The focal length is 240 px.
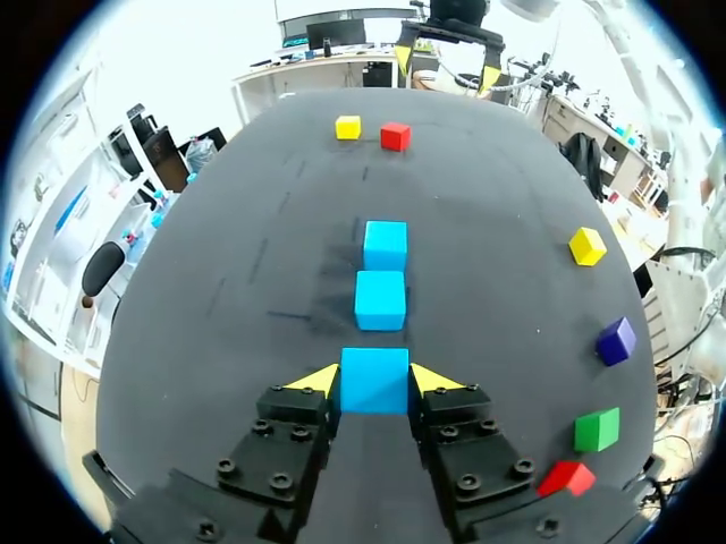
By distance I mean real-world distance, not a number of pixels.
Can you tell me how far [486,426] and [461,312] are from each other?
4.65 inches

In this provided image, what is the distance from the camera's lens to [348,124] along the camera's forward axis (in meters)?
0.291

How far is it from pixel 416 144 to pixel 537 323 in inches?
10.98

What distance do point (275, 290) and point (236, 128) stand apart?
2896mm

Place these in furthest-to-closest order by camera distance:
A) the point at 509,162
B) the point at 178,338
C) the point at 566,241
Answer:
1. the point at 509,162
2. the point at 566,241
3. the point at 178,338

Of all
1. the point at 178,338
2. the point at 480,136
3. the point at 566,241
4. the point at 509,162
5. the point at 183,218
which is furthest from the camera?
the point at 480,136

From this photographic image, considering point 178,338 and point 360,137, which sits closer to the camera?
point 178,338

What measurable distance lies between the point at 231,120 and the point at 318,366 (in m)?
2.919

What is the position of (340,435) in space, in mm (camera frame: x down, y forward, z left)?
(100, 126, 21)

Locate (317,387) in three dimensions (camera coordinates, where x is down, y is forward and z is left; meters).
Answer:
(0.042, 0.082, 0.022)

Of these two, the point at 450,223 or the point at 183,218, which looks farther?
the point at 183,218

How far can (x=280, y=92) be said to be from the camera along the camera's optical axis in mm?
2269

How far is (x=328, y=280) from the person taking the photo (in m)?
0.187

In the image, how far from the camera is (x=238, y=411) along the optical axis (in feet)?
0.427

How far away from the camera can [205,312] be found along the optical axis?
17.1cm

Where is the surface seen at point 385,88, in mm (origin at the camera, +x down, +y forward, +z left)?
(-500, 488, -30)

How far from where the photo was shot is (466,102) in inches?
17.45

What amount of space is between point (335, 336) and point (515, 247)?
0.183 metres

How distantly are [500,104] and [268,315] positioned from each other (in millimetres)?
744

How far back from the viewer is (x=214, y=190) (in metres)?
0.267

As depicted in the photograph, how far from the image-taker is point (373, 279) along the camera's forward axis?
0.496 feet

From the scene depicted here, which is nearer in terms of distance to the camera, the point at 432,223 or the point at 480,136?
the point at 432,223

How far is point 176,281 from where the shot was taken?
189 millimetres
